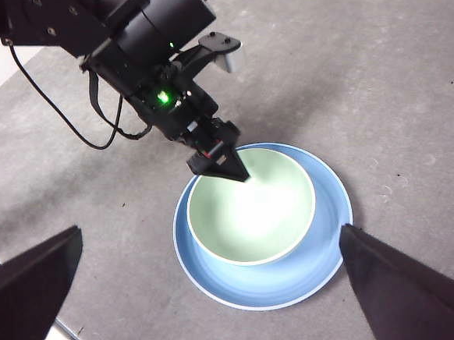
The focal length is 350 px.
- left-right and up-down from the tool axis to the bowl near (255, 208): 5 cm right / 14 cm down
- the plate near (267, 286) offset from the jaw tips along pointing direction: 19 cm
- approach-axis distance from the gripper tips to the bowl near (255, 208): 26 cm
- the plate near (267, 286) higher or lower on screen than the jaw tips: lower
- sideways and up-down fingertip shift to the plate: 6 cm right / 19 cm down
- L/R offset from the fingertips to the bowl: 5 cm right
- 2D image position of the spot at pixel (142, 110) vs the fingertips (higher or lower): higher
